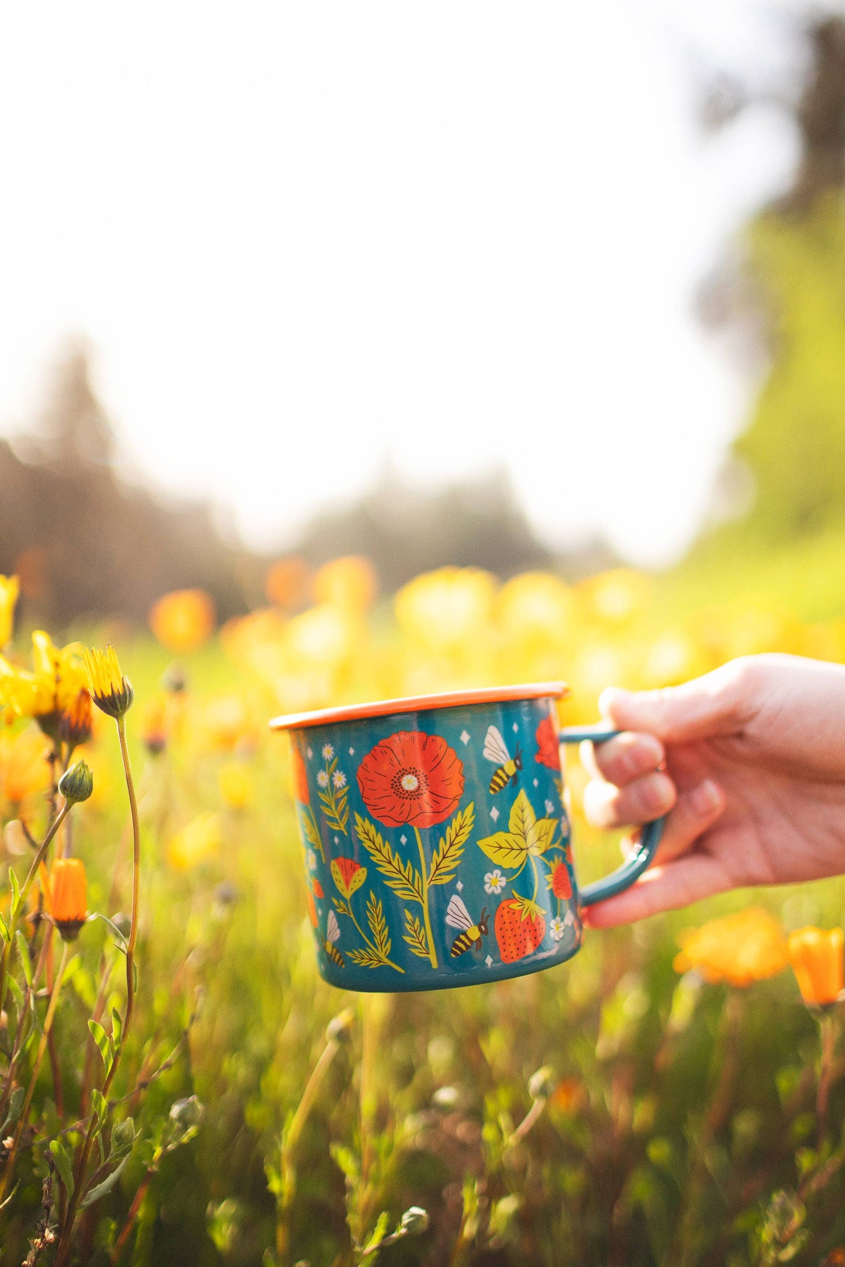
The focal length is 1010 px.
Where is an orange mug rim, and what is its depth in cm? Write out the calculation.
Pixel: (420, 705)
Endpoints: (270, 722), (566, 687)
Size in the image = sqrt((566 - 270)^2 + (722 - 687)^2) = 298 px
Actual size: about 8.7 cm
Distance = focal length * actual size / size in the image = 1010 * 8.7 / 298 = 29.5 cm
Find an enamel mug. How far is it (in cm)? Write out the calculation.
Pixel: (441, 838)
Endpoints: (270, 724), (582, 925)
Size in the image = sqrt((582 - 270)^2 + (925 - 724)^2) = 371 px
Actual size: about 11.0 cm
Distance = focal length * actual size / size in the image = 1010 * 11.0 / 371 = 29.9 cm
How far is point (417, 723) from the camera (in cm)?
29.6
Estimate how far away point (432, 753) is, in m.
0.297
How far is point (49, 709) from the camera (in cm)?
27.9
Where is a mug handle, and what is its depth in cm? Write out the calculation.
Pixel: (640, 847)
Endpoints: (593, 726), (628, 887)
Size in the image = sqrt((628 - 593)^2 + (887 - 726)^2) = 165 px
Actual size: about 5.8 cm
Distance = focal length * actual size / size in the image = 1010 * 5.8 / 165 = 35.5 cm
